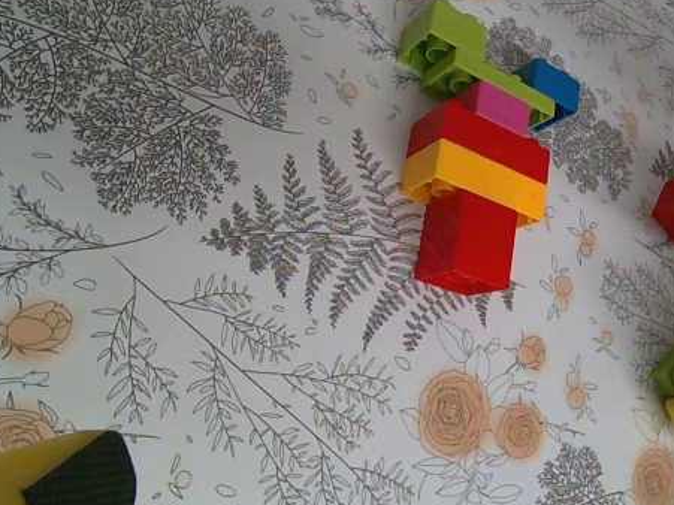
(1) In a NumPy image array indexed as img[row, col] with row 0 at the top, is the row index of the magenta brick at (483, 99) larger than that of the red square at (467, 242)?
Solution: no
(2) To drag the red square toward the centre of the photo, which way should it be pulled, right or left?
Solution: left
